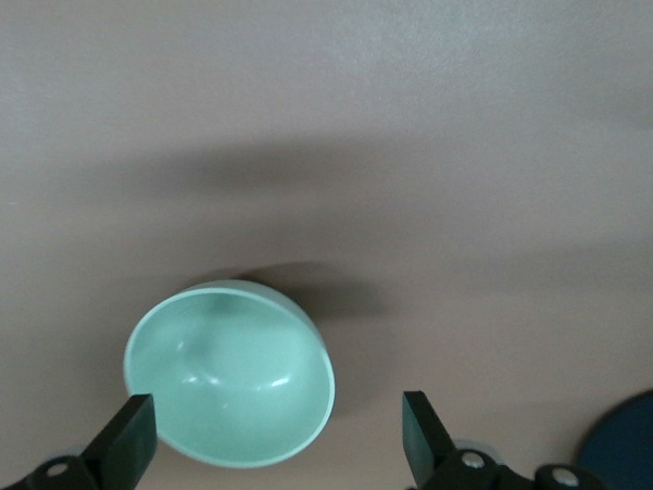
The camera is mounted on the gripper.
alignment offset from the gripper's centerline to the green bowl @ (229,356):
5 cm left / 4 cm down
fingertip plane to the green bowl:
15 cm
